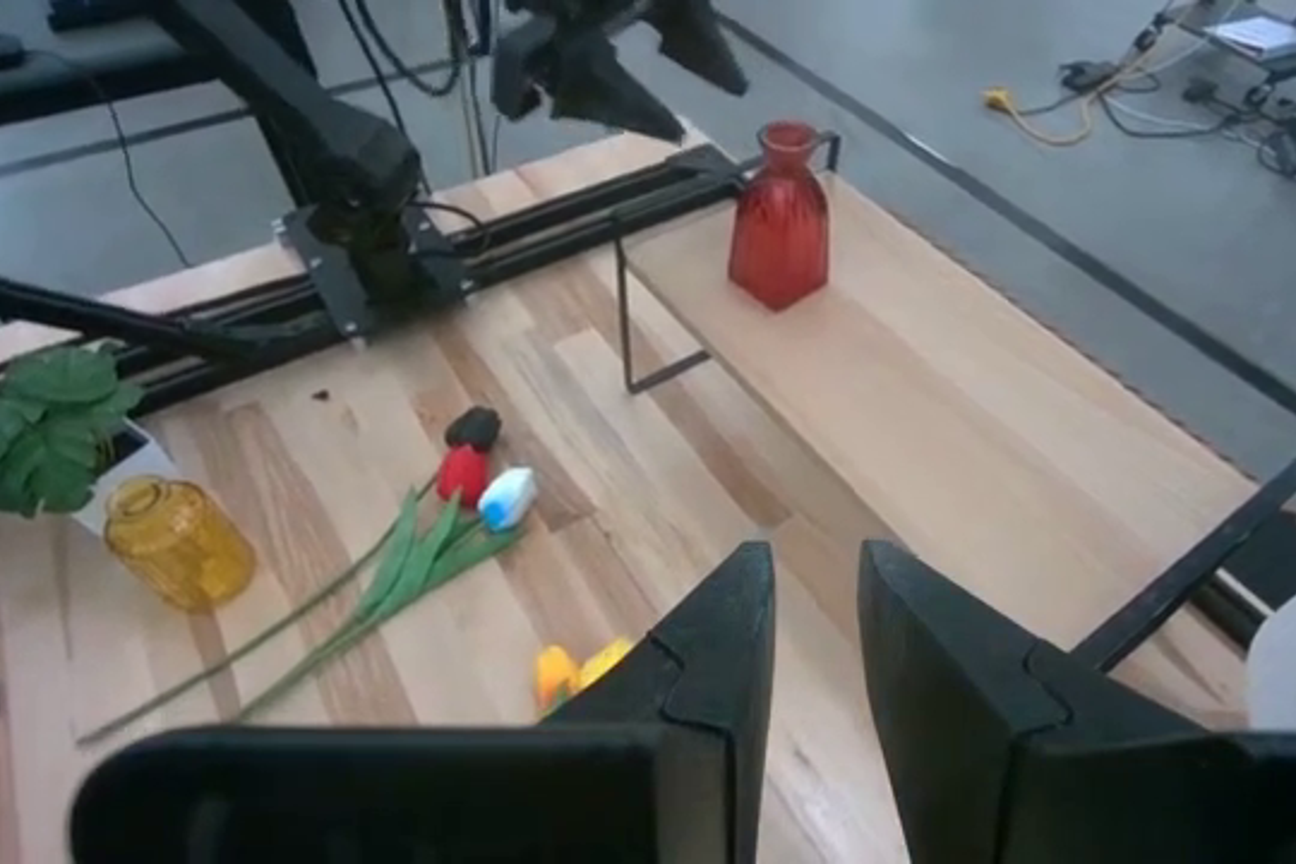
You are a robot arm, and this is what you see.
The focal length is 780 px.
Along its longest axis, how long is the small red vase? 11.5 centimeters end to end.
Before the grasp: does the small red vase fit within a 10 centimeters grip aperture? yes
